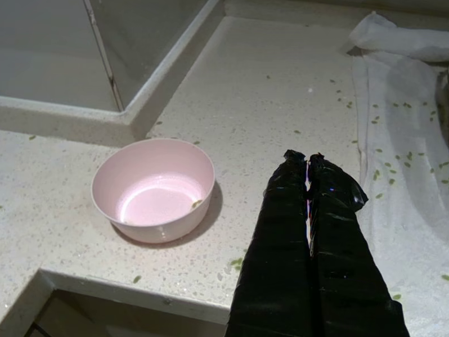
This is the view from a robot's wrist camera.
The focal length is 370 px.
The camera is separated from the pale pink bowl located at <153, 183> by 16.4 inches.
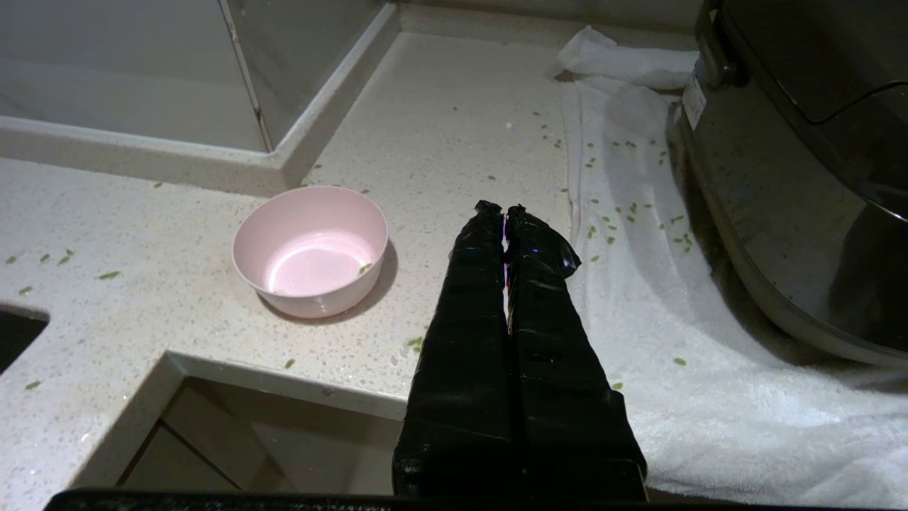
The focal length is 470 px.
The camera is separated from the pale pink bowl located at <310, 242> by 16.4 inches.
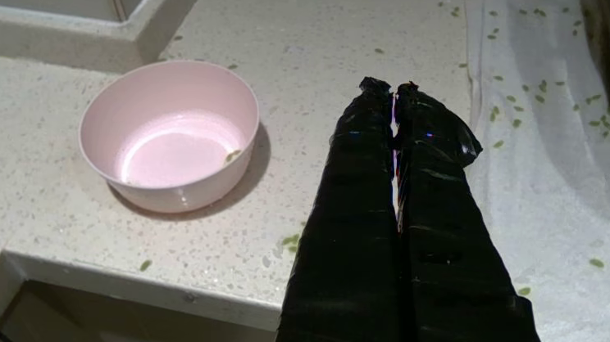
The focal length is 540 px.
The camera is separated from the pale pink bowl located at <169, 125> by 16.4 inches.
